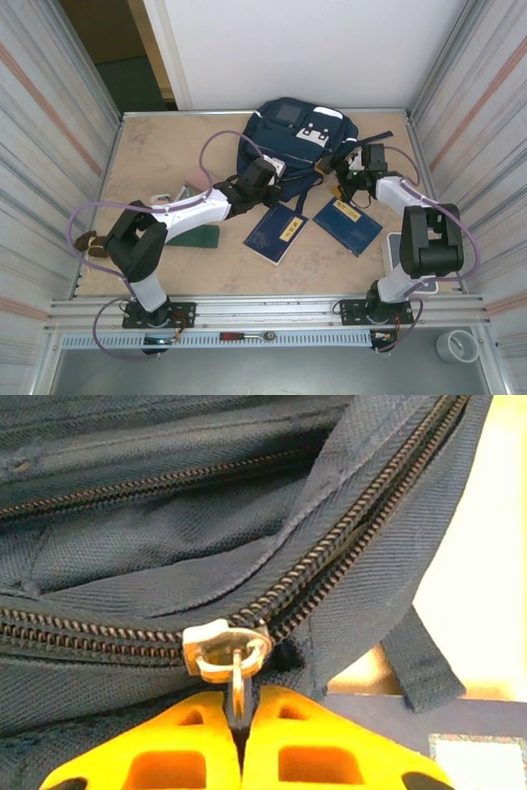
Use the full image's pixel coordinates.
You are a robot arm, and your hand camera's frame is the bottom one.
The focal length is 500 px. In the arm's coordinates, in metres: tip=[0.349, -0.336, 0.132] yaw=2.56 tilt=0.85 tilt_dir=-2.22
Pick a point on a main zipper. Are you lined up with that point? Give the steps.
Main zipper: pixel (386, 473)
Spot straight below the gripper: (216, 728)
Error right in the image ≈ 0.029 m
Error up in the image ≈ 0.047 m
Image right, in the arm's axes = (cos(yaw), sin(yaw)) = (cos(2.56), sin(2.56)) = (-0.836, 0.549)
Image up, in the arm's axes = (-sin(yaw), cos(yaw)) = (-0.549, -0.836)
Move = error right · image right + error up · image up = 0.029 · (-0.836, 0.549) + 0.047 · (-0.549, -0.836) = (-0.050, -0.023) m
Target = tip + move = (0.349, -0.336) + (-0.050, -0.023) = (0.299, -0.359) m
Length of the move = √((-0.050)² + (-0.023)²) = 0.055 m
Lined up (within 0.02 m)? 0.055 ≥ 0.02, so no
